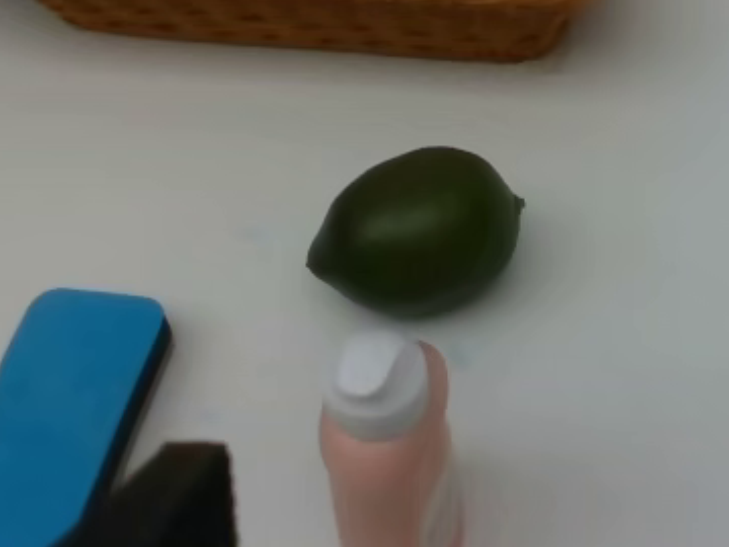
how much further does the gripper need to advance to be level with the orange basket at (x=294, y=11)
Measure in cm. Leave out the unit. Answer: 39.6
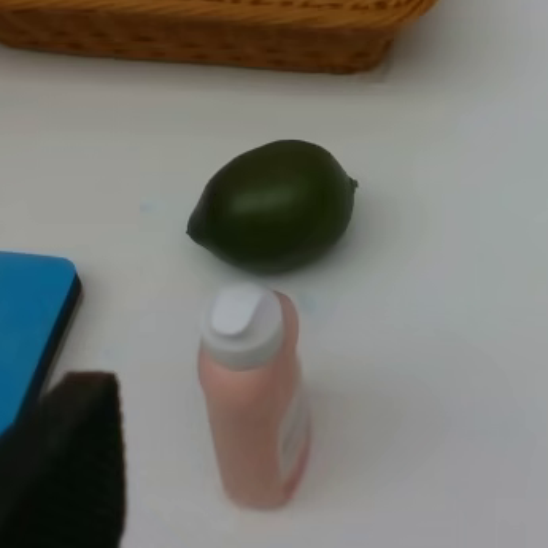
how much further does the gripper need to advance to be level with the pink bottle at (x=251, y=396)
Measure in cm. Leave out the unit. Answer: 16.1
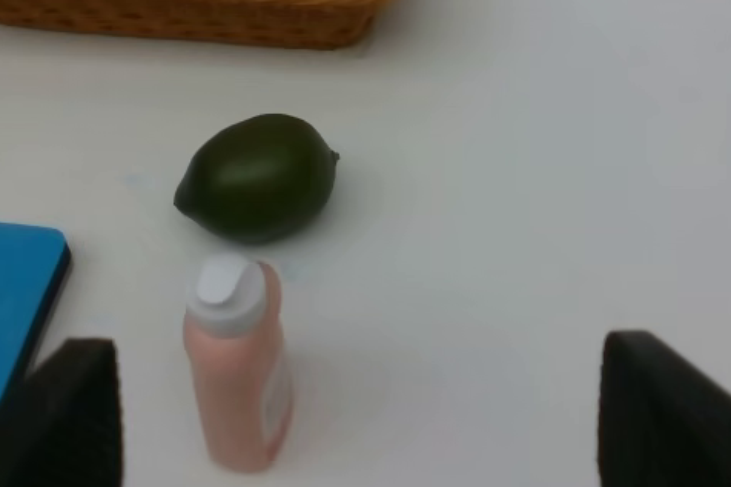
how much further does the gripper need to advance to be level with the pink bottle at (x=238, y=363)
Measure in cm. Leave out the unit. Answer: 16.1
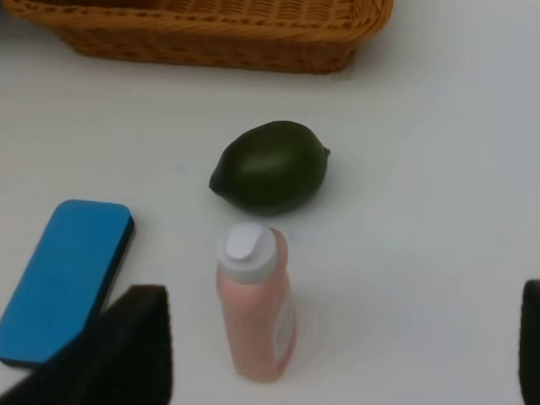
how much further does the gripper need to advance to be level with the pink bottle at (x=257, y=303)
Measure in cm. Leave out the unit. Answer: 16.1
